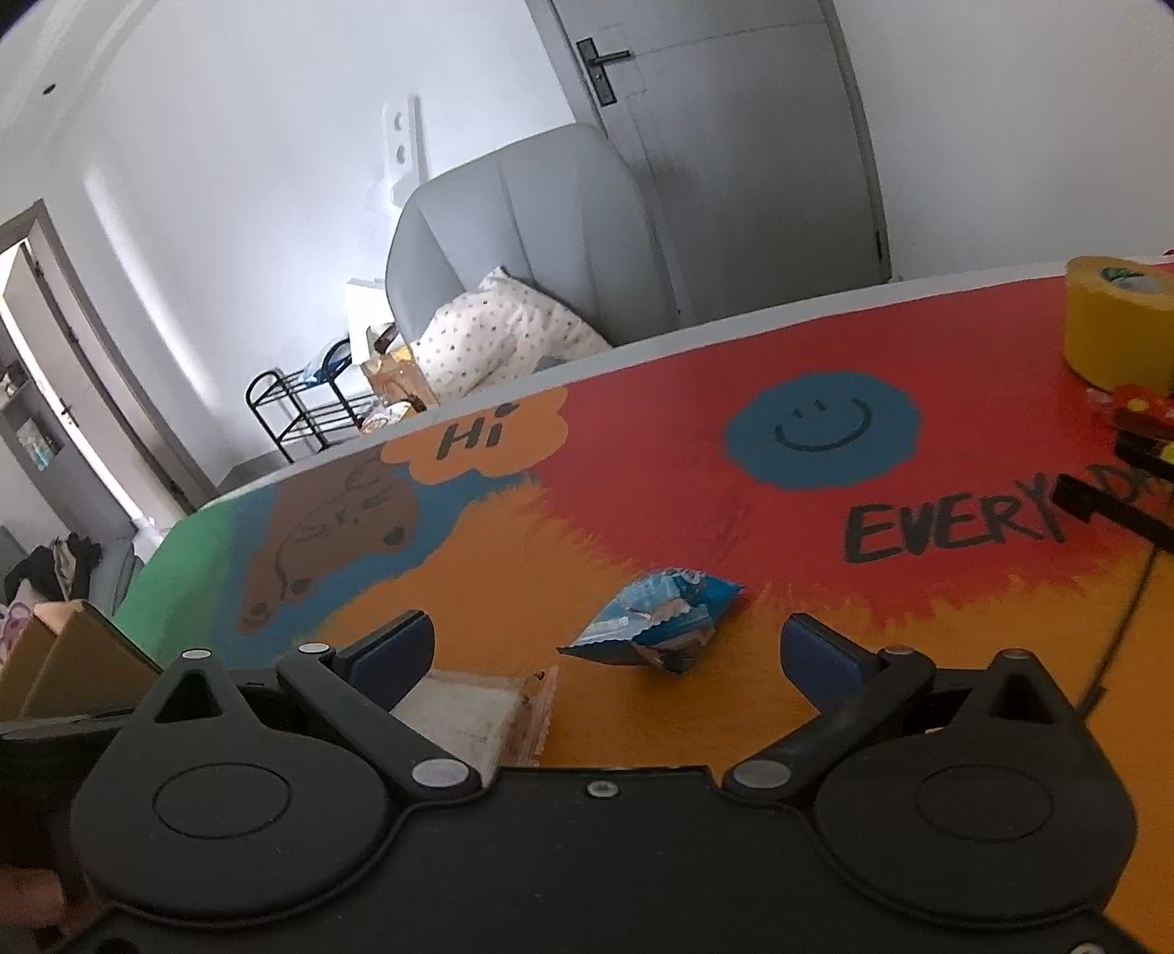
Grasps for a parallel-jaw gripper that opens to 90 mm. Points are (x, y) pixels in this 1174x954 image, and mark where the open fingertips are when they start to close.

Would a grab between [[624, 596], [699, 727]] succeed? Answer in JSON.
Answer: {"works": true}

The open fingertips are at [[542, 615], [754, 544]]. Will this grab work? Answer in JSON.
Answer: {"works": false, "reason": "misses"}

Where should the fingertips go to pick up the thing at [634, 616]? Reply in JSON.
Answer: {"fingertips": [[550, 688], [784, 606]]}

